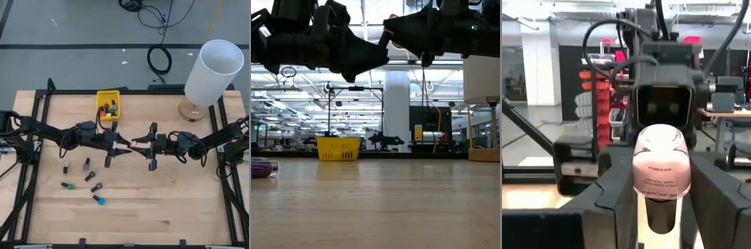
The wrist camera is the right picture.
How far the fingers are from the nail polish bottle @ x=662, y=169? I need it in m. 0.021
